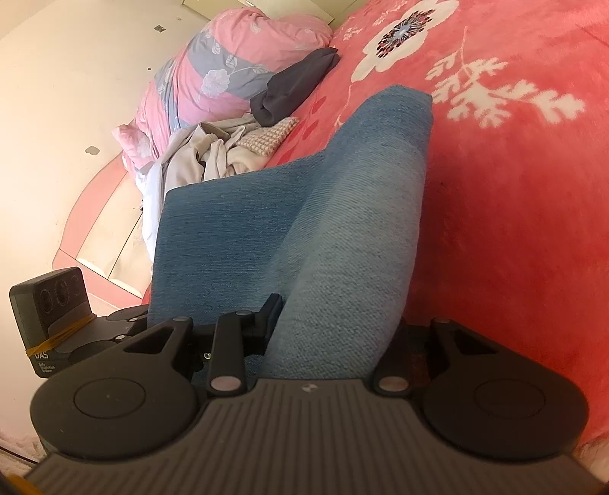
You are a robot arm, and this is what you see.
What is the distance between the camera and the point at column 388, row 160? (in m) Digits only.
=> 0.095
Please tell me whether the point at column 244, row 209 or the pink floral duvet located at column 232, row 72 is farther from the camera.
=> pink floral duvet located at column 232, row 72
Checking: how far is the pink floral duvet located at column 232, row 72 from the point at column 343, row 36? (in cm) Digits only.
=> 40.3
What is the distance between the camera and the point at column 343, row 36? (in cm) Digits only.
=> 77.5
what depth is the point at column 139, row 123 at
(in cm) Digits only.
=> 103.3
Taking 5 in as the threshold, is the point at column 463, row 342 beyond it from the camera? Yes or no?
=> no
